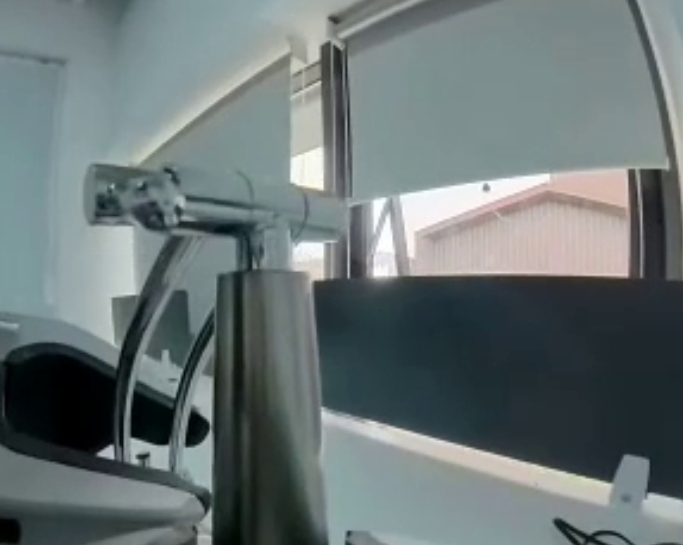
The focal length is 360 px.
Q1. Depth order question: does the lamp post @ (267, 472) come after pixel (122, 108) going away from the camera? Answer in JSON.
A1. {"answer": false}

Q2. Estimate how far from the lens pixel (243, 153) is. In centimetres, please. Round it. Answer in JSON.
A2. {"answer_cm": 116}

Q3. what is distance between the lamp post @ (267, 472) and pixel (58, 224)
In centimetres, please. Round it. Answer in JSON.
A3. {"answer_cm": 205}

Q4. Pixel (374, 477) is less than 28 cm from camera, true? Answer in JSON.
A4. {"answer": false}

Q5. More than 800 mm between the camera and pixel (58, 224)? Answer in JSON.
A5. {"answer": true}

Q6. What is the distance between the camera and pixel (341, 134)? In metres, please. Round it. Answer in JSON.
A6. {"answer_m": 0.98}

